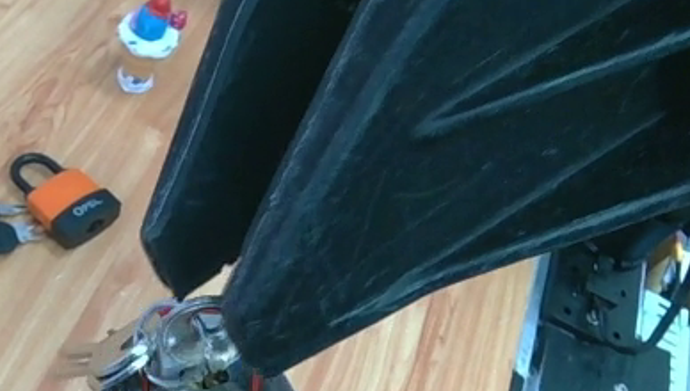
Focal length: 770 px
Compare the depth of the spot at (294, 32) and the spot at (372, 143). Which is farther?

the spot at (294, 32)

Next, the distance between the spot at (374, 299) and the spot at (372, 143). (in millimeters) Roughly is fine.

roughly 23 mm

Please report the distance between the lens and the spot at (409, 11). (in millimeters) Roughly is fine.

roughly 89 mm

